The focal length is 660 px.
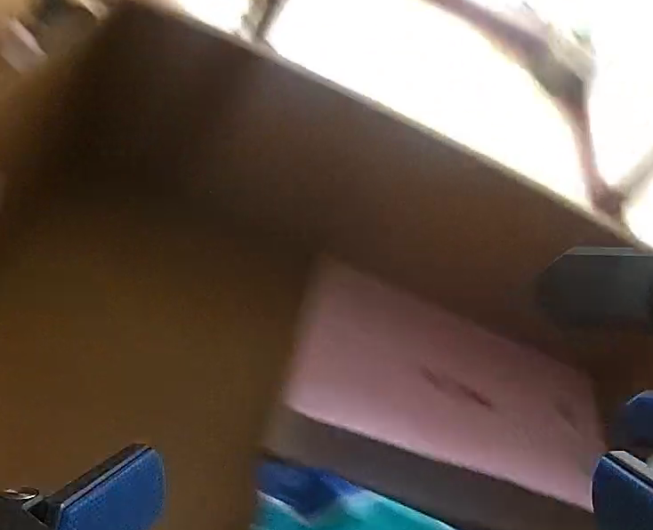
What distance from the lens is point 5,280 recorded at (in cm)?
29.1

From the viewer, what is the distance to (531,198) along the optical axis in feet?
1.07

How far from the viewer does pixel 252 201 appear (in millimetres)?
361

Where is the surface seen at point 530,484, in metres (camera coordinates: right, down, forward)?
(0.091, 0.098, 0.281)

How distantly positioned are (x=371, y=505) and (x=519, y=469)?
0.09 meters

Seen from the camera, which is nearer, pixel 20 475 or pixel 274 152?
pixel 20 475

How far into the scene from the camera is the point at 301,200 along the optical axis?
1.162 ft

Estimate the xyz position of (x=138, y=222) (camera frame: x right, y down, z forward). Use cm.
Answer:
(-10.0, -2.3, 34.6)

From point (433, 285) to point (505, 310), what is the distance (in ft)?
0.14

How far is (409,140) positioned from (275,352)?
12.3 cm

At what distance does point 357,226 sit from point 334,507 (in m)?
0.16

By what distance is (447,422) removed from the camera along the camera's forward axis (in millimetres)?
292

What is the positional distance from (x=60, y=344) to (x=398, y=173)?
0.598 ft

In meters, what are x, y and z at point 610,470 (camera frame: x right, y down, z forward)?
(0.056, 0.040, 0.119)

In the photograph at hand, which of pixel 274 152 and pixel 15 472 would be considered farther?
pixel 274 152

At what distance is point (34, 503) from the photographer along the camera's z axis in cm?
9.6

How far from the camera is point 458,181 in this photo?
33.0 cm

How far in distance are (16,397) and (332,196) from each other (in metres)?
0.19

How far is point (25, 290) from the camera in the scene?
29.3 cm

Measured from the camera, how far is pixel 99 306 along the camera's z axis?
30.4cm
